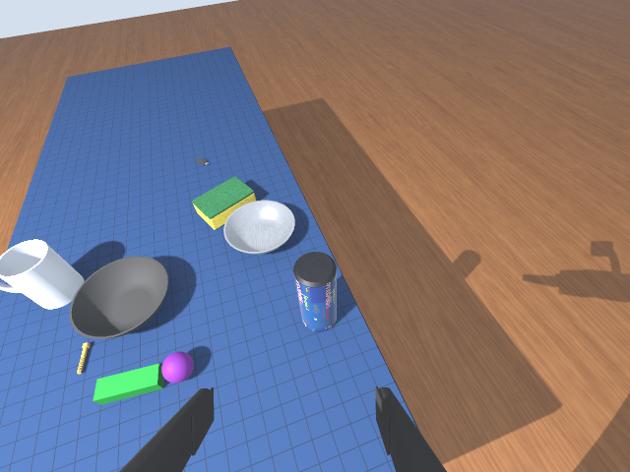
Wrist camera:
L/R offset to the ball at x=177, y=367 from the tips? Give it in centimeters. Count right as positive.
-17.1

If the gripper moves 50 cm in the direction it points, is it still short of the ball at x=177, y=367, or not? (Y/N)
N

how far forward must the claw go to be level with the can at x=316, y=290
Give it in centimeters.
24.9

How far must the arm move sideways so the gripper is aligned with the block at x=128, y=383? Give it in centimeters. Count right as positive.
-23.9

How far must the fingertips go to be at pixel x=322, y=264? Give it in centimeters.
26.2

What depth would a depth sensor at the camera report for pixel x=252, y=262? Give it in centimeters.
57.4

